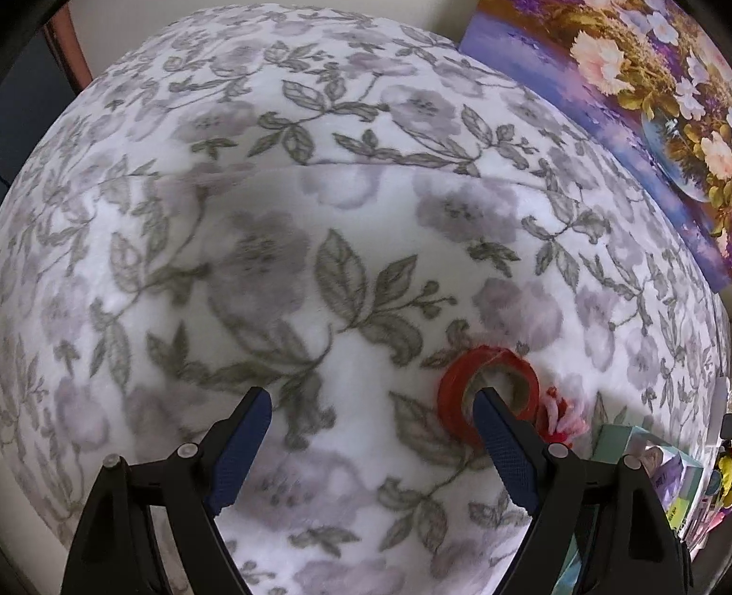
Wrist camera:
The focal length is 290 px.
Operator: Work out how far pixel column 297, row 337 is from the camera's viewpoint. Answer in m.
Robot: 0.146
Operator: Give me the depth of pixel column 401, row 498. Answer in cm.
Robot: 12.9
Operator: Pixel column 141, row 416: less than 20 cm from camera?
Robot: yes
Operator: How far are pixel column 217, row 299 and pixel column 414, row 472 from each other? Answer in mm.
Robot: 142
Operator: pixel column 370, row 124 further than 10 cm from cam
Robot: yes
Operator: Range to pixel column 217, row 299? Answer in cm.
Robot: 14.6
